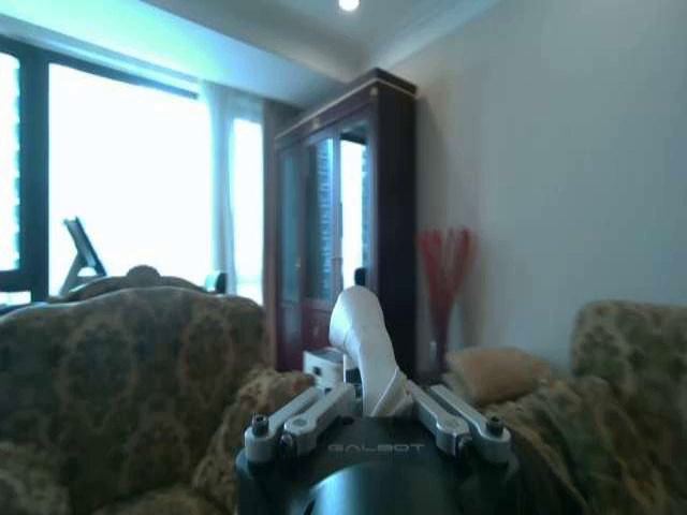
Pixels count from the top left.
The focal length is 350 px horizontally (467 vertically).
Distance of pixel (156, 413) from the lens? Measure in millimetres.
Close to 1319 millimetres.
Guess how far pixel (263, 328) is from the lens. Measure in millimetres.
Approximately 1653 millimetres.
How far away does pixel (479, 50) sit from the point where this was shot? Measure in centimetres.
I'd estimate 231.4 centimetres.
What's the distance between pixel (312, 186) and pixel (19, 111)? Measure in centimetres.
Best guess: 234.6 centimetres.
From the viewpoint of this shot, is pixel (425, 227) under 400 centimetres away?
yes
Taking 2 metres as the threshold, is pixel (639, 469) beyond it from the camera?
no
